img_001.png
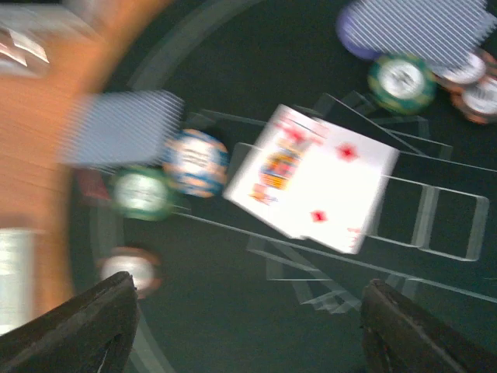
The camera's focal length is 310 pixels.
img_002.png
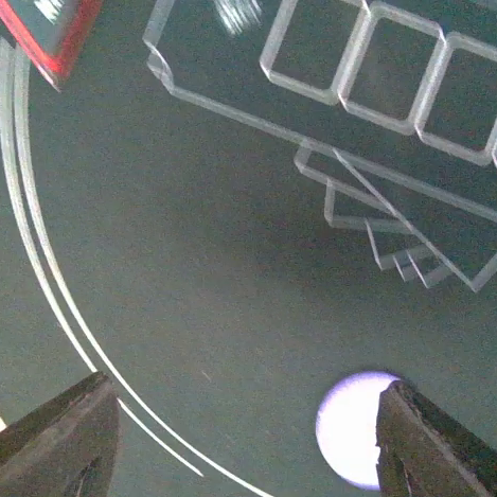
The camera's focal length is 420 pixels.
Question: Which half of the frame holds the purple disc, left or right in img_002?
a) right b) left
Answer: a

